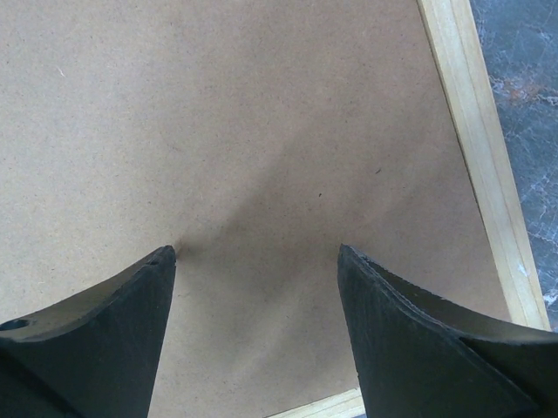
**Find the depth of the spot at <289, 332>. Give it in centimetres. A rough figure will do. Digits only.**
17

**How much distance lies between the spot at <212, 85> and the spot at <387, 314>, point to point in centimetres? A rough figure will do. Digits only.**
11

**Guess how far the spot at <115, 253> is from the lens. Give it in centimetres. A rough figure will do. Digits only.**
16

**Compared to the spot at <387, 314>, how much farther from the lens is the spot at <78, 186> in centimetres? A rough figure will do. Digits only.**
6

